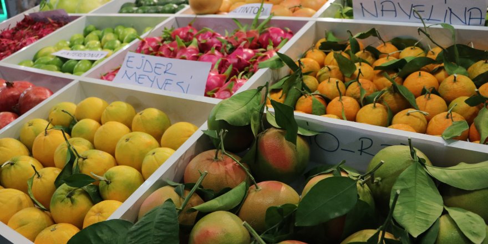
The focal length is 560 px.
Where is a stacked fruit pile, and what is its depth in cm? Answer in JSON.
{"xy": [217, 51], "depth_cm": 134.9}
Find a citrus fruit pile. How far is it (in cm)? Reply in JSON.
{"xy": [82, 44], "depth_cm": 169.9}
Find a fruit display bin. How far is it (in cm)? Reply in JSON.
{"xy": [200, 24], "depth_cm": 157.4}
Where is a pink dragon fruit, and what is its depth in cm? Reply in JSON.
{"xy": [209, 40], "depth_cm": 140.8}
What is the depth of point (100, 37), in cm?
171.2
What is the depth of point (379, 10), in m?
1.296
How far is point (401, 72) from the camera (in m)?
1.089
